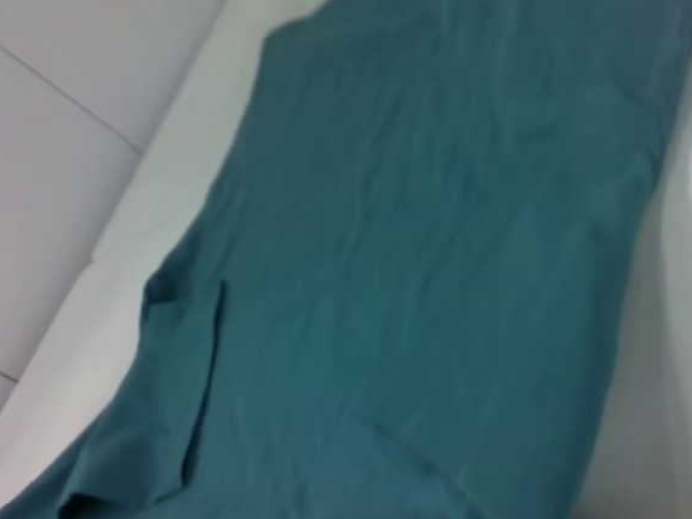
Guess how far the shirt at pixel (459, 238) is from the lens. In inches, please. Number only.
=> 15.7
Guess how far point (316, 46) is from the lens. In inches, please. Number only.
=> 30.3
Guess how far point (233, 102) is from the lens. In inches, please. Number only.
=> 35.7
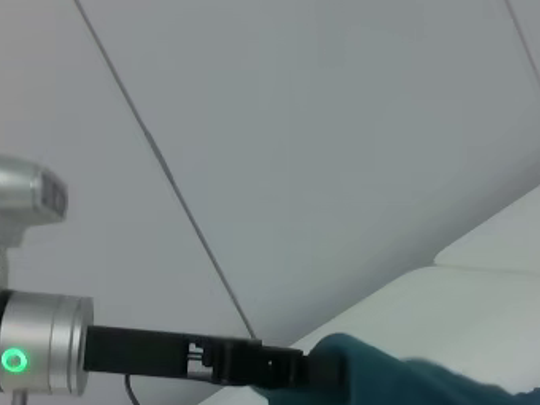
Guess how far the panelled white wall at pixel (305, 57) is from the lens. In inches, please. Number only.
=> 35.6
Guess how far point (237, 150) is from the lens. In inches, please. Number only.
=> 34.8
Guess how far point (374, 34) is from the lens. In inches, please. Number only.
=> 36.6
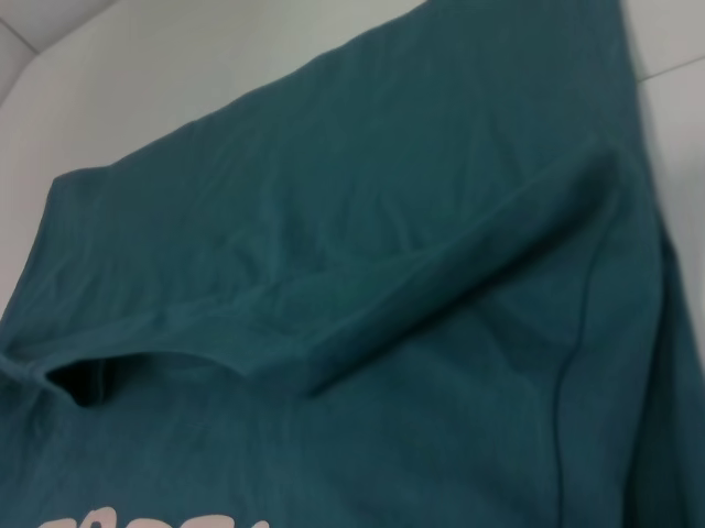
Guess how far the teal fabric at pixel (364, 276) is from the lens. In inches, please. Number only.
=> 13.4
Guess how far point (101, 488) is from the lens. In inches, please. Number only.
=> 14.4
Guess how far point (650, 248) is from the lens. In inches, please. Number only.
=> 10.1
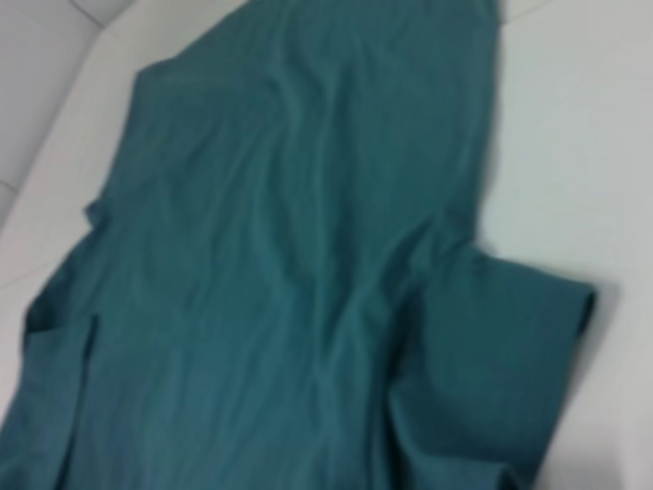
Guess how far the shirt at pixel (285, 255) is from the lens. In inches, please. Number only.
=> 16.6
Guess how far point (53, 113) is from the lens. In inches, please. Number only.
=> 44.3
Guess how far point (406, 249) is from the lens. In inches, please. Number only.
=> 13.6
